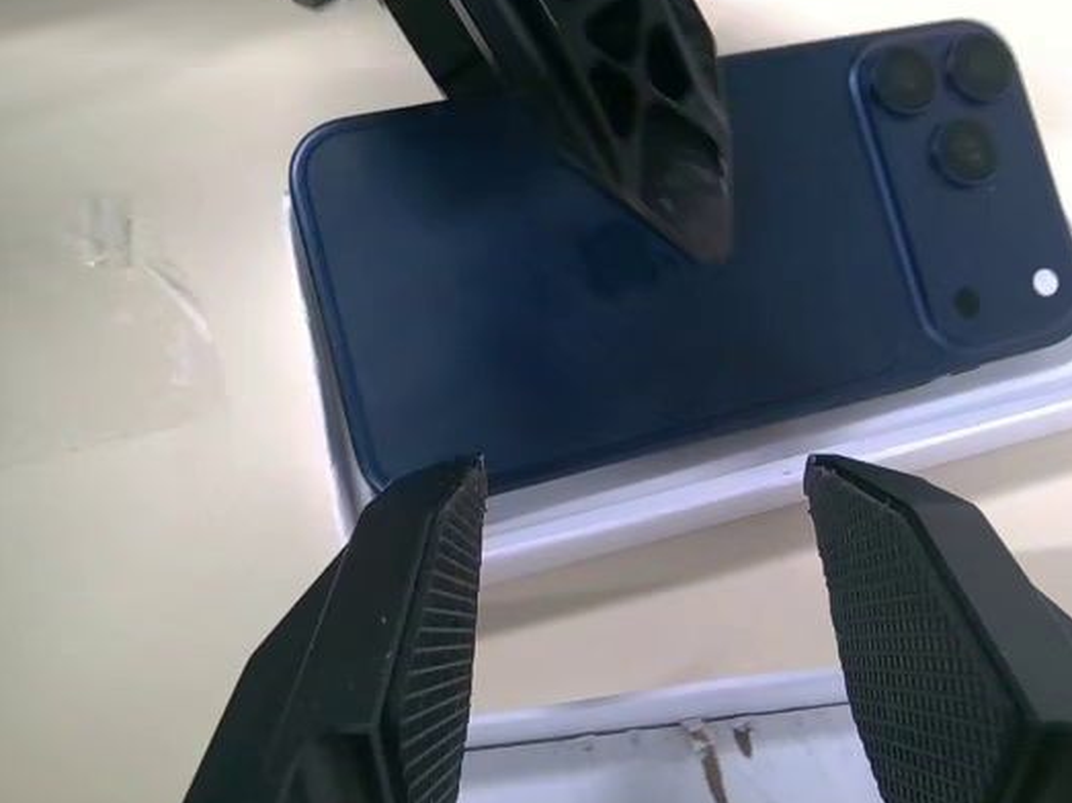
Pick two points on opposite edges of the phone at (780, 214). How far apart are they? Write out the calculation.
Actual size: about 15.4 cm
Opposite edges: (325, 330), (1042, 148)
Size in the image = sqrt((1042 - 325)^2 + (330 - 148)^2) = 740 px
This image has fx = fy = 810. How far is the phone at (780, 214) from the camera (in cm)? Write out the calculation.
Depth = focal length * actual size / size in the image = 810 * 15.4 / 740 = 16.9 cm
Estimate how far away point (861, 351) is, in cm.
15.9
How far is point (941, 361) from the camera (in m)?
0.16
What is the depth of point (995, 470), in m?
0.16
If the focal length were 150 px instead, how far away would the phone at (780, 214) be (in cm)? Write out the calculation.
Depth = focal length * actual size / size in the image = 150 * 15.4 / 740 = 3.1 cm
